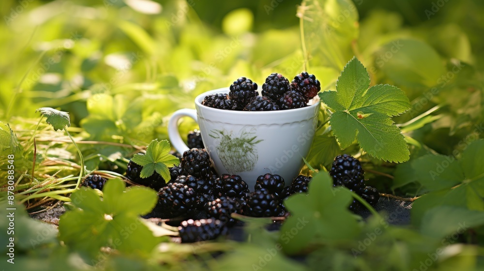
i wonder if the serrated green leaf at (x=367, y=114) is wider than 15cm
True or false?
false
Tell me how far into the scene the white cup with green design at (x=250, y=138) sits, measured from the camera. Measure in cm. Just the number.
39.8
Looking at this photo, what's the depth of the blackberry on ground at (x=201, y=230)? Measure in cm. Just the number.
35.1
